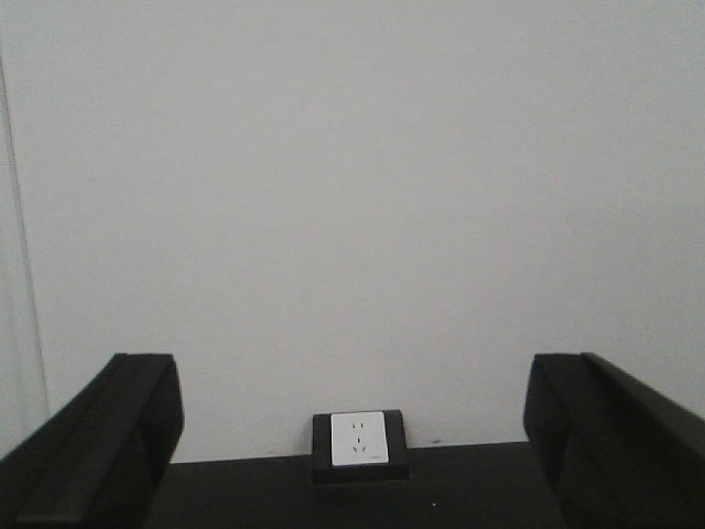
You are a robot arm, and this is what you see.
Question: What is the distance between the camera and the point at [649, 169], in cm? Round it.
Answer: Estimated at 86 cm.

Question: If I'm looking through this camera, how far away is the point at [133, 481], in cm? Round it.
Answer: Maybe 9 cm.

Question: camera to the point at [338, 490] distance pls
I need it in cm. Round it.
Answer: It's 80 cm away.

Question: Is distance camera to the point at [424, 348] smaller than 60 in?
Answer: yes

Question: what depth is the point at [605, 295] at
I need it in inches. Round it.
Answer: About 35 in.

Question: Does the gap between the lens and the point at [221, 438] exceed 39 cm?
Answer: yes

